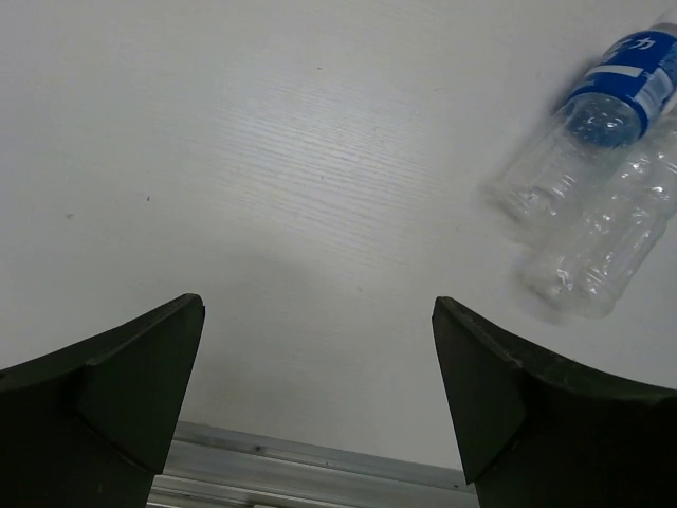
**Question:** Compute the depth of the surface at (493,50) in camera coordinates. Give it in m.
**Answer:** About 0.350 meters.

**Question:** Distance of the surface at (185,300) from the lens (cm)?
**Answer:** About 14.0 centimeters.

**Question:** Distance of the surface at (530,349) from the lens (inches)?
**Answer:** About 3.7 inches.

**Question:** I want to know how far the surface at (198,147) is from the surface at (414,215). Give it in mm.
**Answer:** About 179 millimeters.

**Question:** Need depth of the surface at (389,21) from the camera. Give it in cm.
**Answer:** About 33.4 centimeters.

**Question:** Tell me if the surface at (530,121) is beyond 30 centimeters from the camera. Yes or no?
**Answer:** Yes.

